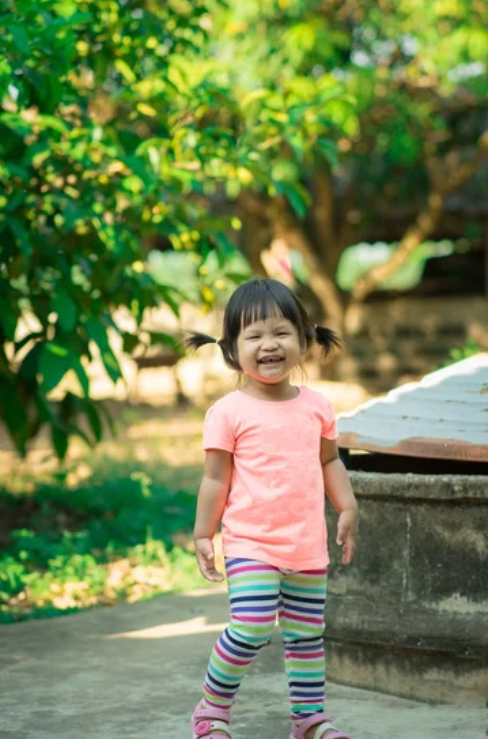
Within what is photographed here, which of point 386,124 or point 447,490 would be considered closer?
point 447,490

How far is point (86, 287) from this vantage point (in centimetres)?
690

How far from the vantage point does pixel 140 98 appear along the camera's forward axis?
250 inches

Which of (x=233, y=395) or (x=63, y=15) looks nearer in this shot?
(x=233, y=395)

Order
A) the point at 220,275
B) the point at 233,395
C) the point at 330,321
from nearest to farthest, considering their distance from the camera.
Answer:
1. the point at 233,395
2. the point at 220,275
3. the point at 330,321

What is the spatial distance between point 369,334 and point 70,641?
13.0 meters

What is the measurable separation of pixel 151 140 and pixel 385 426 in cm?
215

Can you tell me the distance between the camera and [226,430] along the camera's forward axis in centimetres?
330

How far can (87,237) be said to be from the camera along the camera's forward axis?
21.5 feet

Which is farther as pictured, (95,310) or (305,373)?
(95,310)

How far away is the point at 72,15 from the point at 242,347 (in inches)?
83.0

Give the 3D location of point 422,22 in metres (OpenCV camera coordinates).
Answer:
(1.65, -3.21, 11.42)

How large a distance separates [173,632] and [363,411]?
1.25m

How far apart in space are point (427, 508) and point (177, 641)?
1364 mm

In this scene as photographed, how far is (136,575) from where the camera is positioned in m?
5.98

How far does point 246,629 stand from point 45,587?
2.57 meters

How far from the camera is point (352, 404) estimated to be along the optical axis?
43.9ft

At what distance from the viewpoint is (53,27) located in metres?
4.69

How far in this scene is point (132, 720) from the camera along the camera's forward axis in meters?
3.70

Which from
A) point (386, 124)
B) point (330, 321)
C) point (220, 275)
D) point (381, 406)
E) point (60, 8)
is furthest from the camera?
point (330, 321)

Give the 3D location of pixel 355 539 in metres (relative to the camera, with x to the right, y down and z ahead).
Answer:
(0.33, 0.50, 3.61)

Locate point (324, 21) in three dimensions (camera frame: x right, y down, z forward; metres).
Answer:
(0.73, -3.18, 11.24)

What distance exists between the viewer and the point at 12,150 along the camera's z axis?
584 cm
